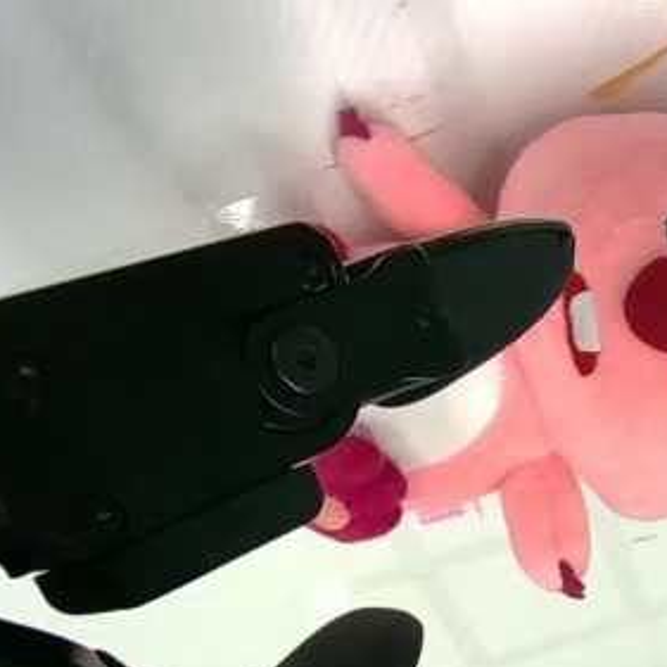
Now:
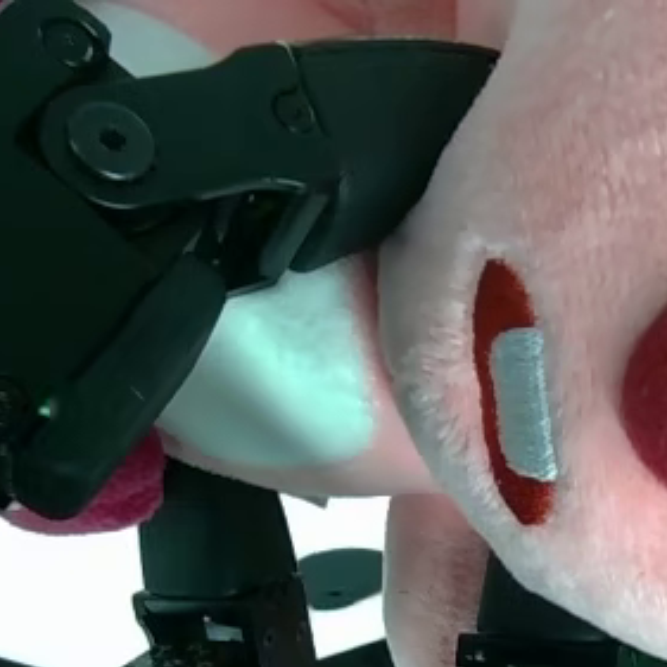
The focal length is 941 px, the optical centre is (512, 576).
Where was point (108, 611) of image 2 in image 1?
out of view
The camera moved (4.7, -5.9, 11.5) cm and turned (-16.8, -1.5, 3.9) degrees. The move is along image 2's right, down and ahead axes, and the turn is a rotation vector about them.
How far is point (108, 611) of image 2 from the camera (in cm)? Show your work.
Same point in image 1: out of view, so can't triangulate
Depth ≈ 42.2 cm
